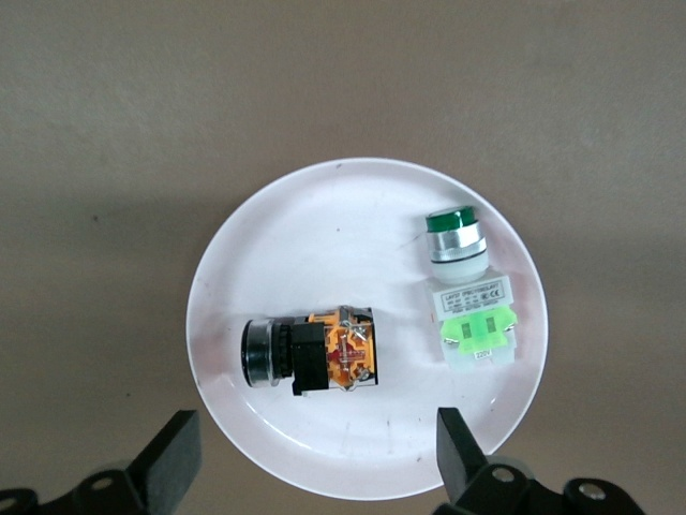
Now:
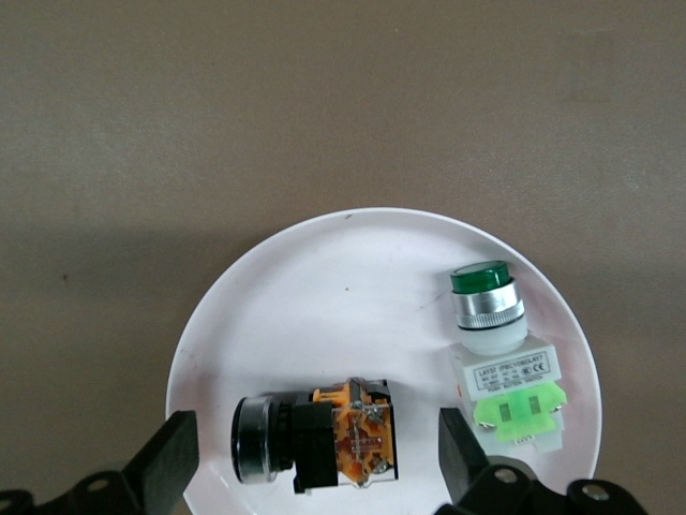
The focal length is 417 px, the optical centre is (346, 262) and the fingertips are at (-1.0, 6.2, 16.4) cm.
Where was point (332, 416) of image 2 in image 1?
[324, 333]
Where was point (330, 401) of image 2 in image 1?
[323, 322]
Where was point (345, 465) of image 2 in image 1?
[335, 372]
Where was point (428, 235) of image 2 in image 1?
[407, 183]
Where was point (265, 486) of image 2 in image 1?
[270, 391]
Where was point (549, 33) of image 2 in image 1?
[519, 3]
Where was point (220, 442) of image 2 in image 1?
[231, 358]
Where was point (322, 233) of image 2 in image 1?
[316, 181]
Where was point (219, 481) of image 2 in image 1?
[231, 387]
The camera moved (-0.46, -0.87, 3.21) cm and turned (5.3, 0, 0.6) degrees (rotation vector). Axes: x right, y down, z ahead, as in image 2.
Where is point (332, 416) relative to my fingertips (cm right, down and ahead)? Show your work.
In image 1: (324, 333)
Lens distortion: small
Without the rotation = (324, 333) rotated by (-5.3, 0, -0.6) degrees = (325, 374)
Shift in y = 374 − 416 = -42 px
Pixels from centre = 374 − 262 = 112 px
Depth = (focal length × move down − pixels from centre × move ahead) / shift = (417 × (-0.87) − 112 × 3.21) / (-42) = (-362.79 − 359.52) / (-42) = -722.31 / (-42) = 17.2 cm
Right of the camera = (x − centre x) × depth / focal length = (332 − 346) × 17.2 / 417 = -0.6 cm
Down from the camera = (y − centre y) × depth / focal length = (416 − 262) × 17.2 / 417 = 6.4 cm
From the fingertips = (right, down, depth) − fingertips = (-0.6, 6.4, 17.2) − (-1.0, 6.2, 16.4) = (0.4, 0.2, 0.8) cm
Between the fingers? maybe
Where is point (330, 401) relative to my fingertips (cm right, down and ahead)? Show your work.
In image 1: (323, 322)
Lens distortion: small
Without the rotation = (323, 322) rotated by (-5.3, 0, -0.6) degrees = (323, 362)
Shift in y = 362 − 401 = -39 px
Pixels from centre = 362 − 262 = 100 px
Depth = (focal length × move down − pixels from centre × move ahead) / shift = (417 × (-0.87) − 100 × 3.21) / (-39) = (-362.79 − 321) / (-39) = -683.79 / (-39) = 17.5 cm
Right of the camera = (x − centre x) × depth / focal length = (330 − 346) × 17.5 / 417 = -0.7 cm
Down from the camera = (y − centre y) × depth / focal length = (401 − 262) × 17.5 / 417 = 5.8 cm
From the fingertips = (right, down, depth) − fingertips = (-0.7, 5.8, 17.5) − (-1.0, 6.2, 16.4) = (0.3, -0.4, 1.1) cm
Between the fingers? maybe
